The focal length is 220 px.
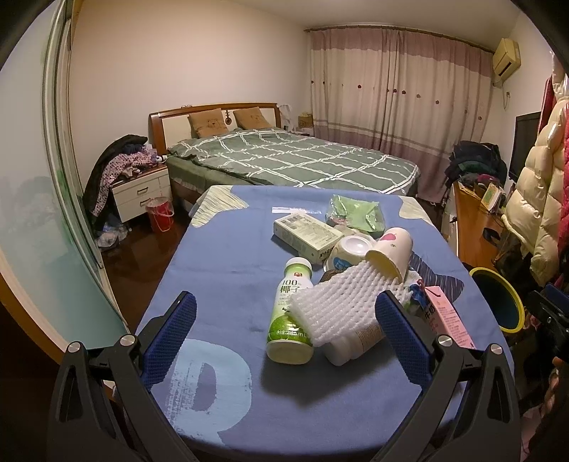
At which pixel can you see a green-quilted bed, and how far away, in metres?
[292,160], 1.662 metres

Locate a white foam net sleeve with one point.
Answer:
(341,302)

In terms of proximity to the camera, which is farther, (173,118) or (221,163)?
(173,118)

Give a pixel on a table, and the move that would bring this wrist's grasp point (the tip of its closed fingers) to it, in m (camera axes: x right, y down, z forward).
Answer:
(213,270), offset (-0.114, 0.026, 0.220)

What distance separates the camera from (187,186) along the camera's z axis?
66.99 inches

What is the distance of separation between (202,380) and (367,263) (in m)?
0.251

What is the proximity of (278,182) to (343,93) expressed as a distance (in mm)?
2656

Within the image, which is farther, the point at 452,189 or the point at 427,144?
the point at 427,144

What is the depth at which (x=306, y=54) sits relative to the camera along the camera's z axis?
2812 millimetres

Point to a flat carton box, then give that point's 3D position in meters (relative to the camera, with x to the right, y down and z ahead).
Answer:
(306, 237), at (0.042, 0.006, 0.384)

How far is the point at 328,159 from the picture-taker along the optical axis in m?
1.760

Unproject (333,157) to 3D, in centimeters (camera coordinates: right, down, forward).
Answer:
(45.2, -69.0, 183.8)

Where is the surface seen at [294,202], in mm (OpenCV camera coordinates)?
(31, -82, 561)

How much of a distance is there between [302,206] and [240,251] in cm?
22.4

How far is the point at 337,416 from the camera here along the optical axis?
16.5 centimetres

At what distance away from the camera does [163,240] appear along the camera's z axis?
1.677m

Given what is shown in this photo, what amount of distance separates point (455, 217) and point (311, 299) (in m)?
1.465

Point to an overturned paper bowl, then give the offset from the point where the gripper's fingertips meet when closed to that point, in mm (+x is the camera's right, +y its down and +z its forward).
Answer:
(347,252), offset (98, -7, 190)

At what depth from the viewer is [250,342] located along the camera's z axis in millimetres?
245

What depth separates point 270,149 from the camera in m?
1.987

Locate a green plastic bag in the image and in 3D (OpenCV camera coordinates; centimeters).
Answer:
(356, 215), at (17.0, -4.4, 48.3)

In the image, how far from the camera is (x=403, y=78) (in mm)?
2099

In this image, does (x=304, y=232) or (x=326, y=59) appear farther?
(x=326, y=59)
